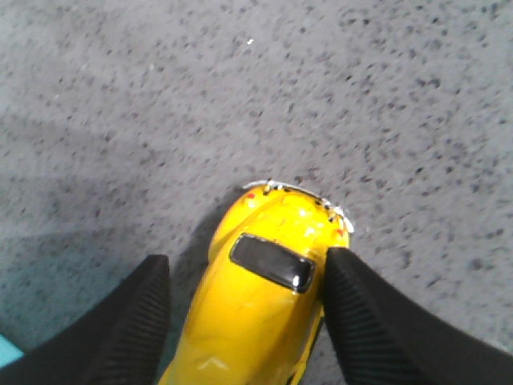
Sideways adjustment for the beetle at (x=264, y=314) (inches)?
Probably 0.1 in to the right.

